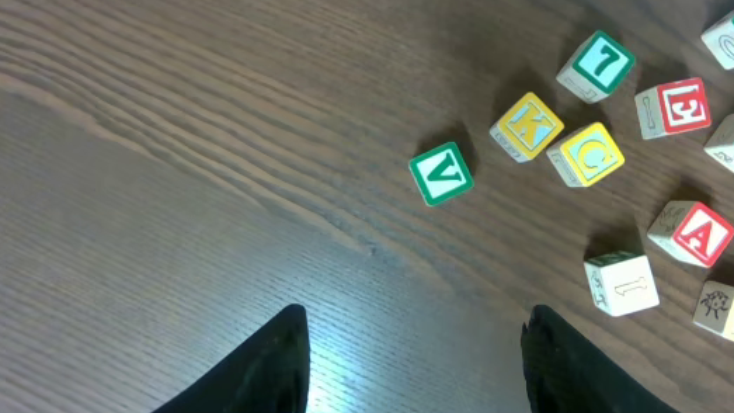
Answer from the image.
Does the green-faced cube at (439, 169) measure wider than 0.6 inches across? Write 1 for yes and 0 for no. 1
Teleop here, how wide is the yellow-faced cube at (585, 156) so I can set the jaws? In inches, please. Approx. 1.5 inches.
How far is the green-faced cube at (439, 169) from where the picture was taken? In inches, please. Approx. 10.6 inches.
